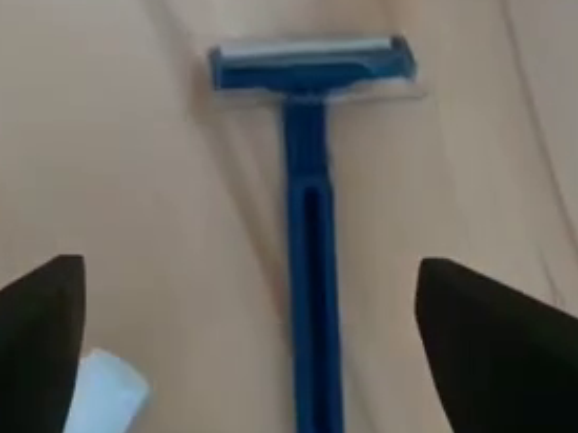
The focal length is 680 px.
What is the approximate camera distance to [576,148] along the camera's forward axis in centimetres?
17.1

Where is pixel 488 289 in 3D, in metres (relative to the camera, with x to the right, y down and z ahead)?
(0.026, 0.009, 0.095)

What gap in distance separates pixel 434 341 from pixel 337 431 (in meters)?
0.07

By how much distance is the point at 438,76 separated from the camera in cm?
16.0

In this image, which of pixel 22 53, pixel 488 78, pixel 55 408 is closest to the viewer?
pixel 55 408

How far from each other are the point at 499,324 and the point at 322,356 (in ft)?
0.26

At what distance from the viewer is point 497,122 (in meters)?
0.17

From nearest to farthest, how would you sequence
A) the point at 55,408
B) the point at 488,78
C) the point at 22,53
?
the point at 55,408, the point at 22,53, the point at 488,78

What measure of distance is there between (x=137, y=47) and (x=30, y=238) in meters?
0.05

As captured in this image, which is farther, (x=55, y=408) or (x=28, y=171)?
(x=28, y=171)

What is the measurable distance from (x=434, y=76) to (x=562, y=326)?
3.48 inches

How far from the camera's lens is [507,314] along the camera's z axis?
8.6 cm

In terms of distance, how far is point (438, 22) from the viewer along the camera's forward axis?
0.522 feet

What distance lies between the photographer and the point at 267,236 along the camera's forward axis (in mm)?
155

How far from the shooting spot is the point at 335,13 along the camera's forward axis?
0.502 feet

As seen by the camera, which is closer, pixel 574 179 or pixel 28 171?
pixel 28 171

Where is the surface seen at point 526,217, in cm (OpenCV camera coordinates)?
(5.5, 0.0, 16.9)

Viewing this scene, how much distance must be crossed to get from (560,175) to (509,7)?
4.1 cm

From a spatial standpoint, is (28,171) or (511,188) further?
(511,188)

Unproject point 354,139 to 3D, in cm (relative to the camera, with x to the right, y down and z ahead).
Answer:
(1.4, -1.8, 15.7)

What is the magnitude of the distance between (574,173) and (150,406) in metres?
0.11

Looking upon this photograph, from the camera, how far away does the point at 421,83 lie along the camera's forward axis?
0.16 m

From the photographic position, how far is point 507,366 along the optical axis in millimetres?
86
